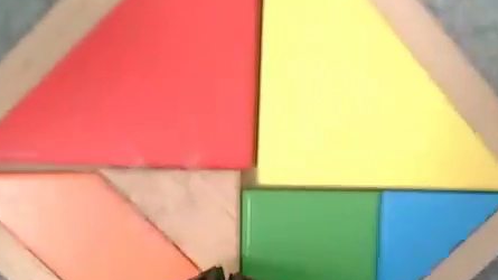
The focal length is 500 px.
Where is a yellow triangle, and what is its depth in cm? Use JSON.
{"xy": [355, 114], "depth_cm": 12.5}
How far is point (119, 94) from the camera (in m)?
0.119
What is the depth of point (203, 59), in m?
0.119
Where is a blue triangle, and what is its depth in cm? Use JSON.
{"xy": [424, 225], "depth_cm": 13.2}
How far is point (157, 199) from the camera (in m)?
0.124
